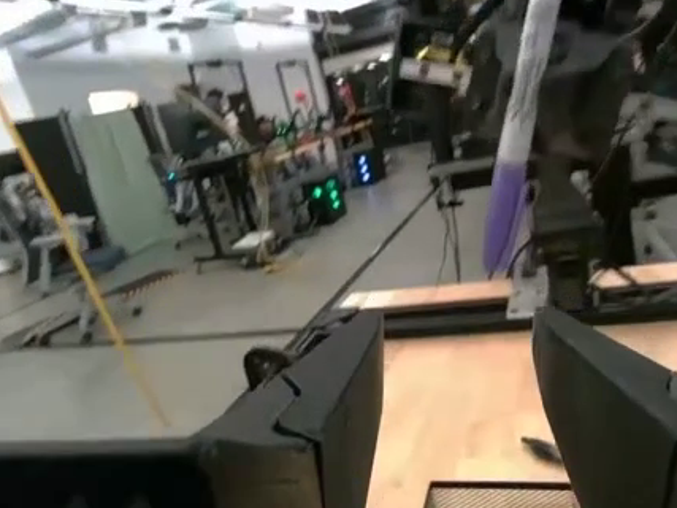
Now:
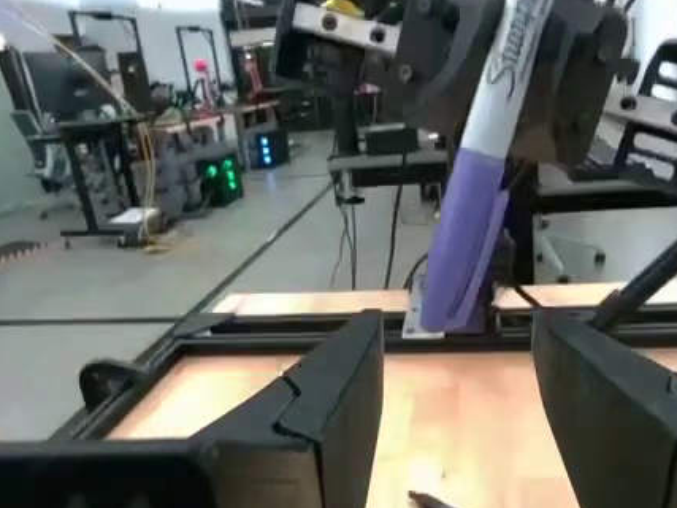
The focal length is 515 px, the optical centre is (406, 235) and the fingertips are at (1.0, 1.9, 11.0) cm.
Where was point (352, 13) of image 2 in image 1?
[440, 58]
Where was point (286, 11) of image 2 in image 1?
[393, 65]
